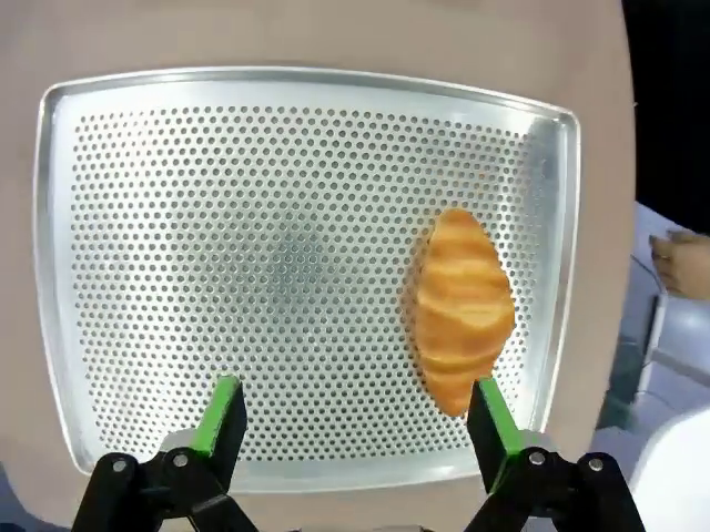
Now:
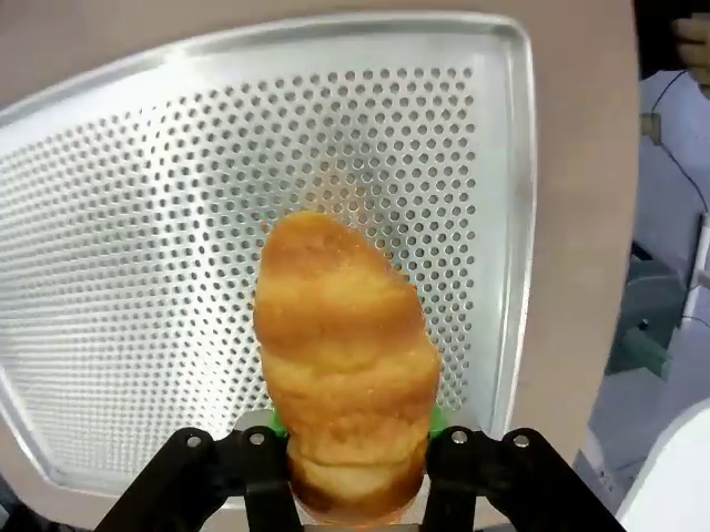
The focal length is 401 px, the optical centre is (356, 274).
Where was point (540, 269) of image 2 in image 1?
[574, 281]
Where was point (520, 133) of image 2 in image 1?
[570, 185]
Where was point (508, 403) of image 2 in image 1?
[549, 386]
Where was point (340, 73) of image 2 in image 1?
[472, 128]
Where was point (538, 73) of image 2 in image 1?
[580, 149]
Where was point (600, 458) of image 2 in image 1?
hidden
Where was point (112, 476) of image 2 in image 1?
hidden
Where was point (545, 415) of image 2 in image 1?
[569, 404]
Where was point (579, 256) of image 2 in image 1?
[597, 275]
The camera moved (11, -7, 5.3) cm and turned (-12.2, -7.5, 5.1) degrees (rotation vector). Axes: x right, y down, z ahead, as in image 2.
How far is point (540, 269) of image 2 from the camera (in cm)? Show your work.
In image 1: (574, 281)
Lens distortion: too large to triangulate
Depth by eye ≈ 21.6 cm
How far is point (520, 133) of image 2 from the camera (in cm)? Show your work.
In image 1: (570, 185)
Lens distortion: too large to triangulate
Depth by eye ≈ 17.9 cm
